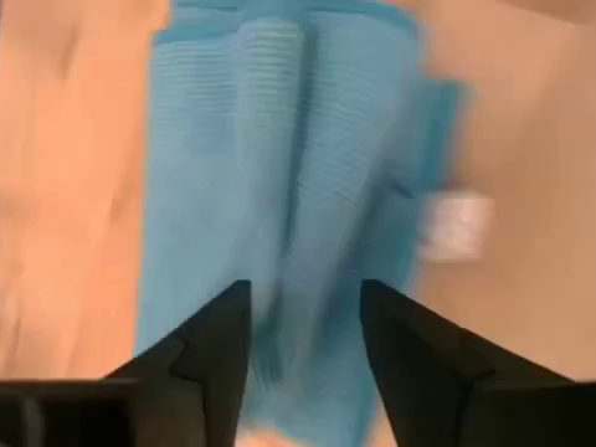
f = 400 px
Query: please estimate depth for pixel (446, 428)
(A) 4.4 inches (B) 2.7 inches (C) 1.7 inches (D) 7.1 inches
Result: (B) 2.7 inches
Query: which one is more distant pixel (61, 61) or pixel (486, 268)
(A) pixel (486, 268) (B) pixel (61, 61)
Result: (B) pixel (61, 61)
Query: closest to cam between pixel (375, 209) and pixel (436, 379)?
(A) pixel (375, 209) (B) pixel (436, 379)
Result: (B) pixel (436, 379)
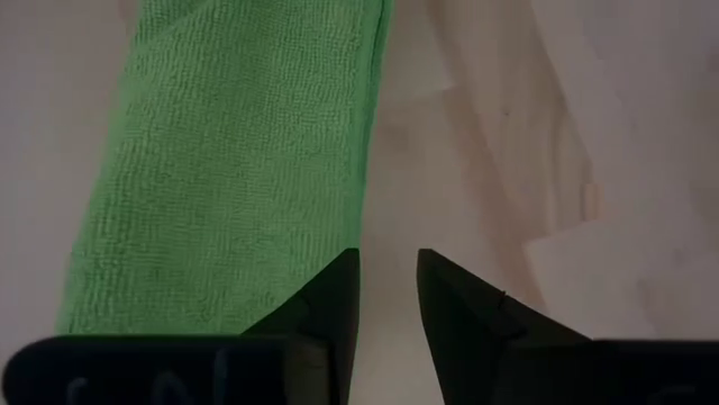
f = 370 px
Query: please estimate depth for pixel (340, 189)
(A) 3.4 inches (B) 6.0 inches
Result: (B) 6.0 inches
Query: which one is more distant pixel (0, 208) or pixel (626, 95)
(A) pixel (626, 95) (B) pixel (0, 208)
Result: (A) pixel (626, 95)
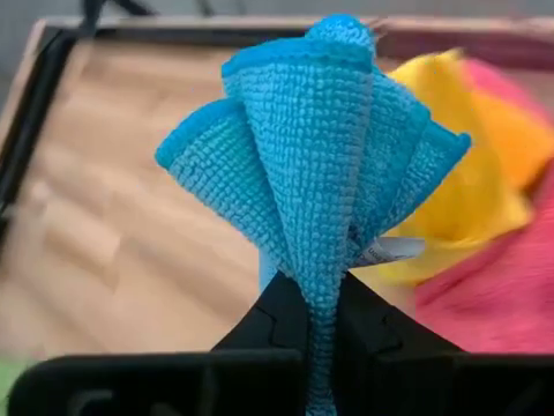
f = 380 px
Query: please estimate depth for pixel (87, 361)
(A) 6.3 inches (B) 1.4 inches (C) 3.8 inches (D) 2.3 inches
Result: (B) 1.4 inches
Query: which one is more distant pixel (267, 193) or pixel (552, 322)
(A) pixel (552, 322) (B) pixel (267, 193)
Result: (A) pixel (552, 322)
